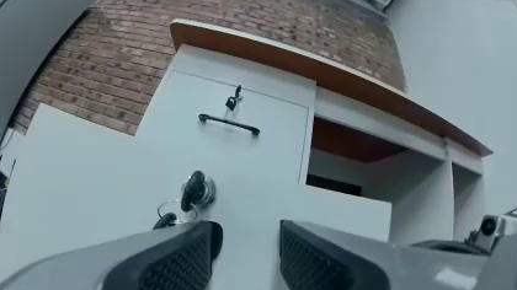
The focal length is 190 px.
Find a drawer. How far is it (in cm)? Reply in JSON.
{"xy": [275, 154], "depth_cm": 34.0}
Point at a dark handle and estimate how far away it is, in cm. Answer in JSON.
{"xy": [203, 116], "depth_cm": 33.1}
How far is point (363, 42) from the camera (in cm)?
136.3
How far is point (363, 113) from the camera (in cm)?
42.4
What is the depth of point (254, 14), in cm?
126.4
